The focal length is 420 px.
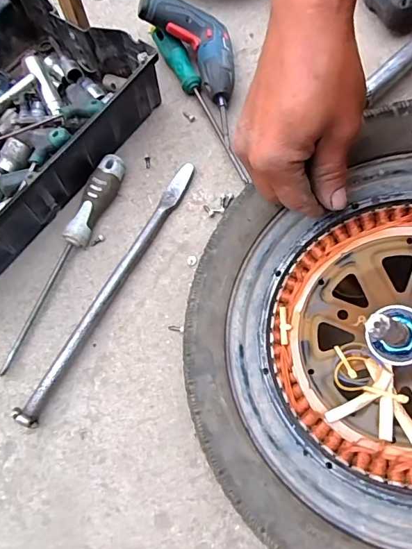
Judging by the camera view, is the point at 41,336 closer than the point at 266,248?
No

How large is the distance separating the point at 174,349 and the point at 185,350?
0.06 meters

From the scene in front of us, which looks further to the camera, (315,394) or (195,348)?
(195,348)

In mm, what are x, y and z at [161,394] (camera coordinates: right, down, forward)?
(-43, 117, 411)

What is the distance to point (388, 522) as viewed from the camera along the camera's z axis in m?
0.28

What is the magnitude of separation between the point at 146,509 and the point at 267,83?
0.36 metres

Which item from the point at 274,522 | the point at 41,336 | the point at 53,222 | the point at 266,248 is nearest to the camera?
the point at 274,522

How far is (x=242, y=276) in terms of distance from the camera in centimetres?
36.4

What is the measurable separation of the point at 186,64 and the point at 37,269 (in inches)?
12.08

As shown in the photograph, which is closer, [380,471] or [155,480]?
[380,471]

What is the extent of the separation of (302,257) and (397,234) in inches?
2.92

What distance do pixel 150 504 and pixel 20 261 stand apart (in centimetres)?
28.2

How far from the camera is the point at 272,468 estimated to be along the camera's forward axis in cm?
31.2

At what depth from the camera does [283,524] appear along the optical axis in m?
0.30

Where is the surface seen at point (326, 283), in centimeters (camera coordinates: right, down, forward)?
(9.6, 0.7, 33.6)

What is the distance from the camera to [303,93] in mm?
251

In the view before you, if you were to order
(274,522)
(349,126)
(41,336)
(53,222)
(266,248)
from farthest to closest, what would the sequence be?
(53,222) > (41,336) > (266,248) > (274,522) > (349,126)

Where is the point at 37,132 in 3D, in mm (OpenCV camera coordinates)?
(-186, -157, 462)

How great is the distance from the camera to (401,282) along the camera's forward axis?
1.038 ft

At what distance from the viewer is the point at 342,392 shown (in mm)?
314

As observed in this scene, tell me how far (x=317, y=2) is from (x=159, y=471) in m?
0.38

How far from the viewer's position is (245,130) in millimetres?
283

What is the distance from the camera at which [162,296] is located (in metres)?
0.45
